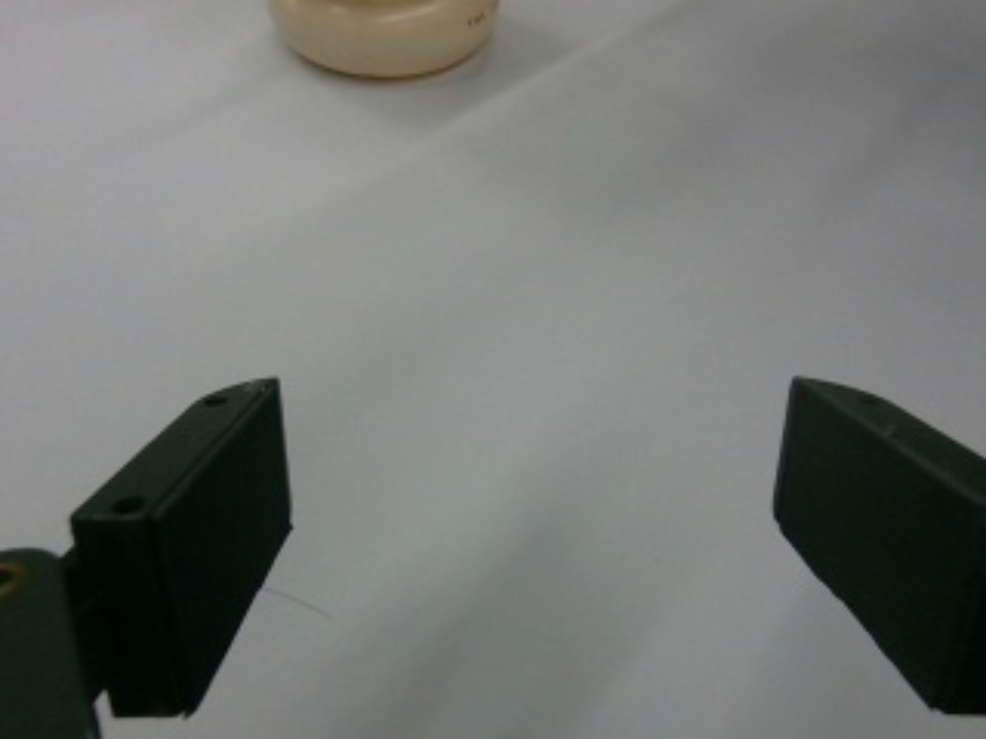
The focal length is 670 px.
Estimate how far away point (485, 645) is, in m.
0.15
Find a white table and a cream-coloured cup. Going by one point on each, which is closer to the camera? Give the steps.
White table: at (568, 278), depth ≈ 22.7 cm
Cream-coloured cup: at (383, 35), depth ≈ 26.9 cm
Comparison: 22.7 < 26.9
Answer: white table
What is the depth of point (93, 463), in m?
0.18
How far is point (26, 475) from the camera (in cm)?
17.3
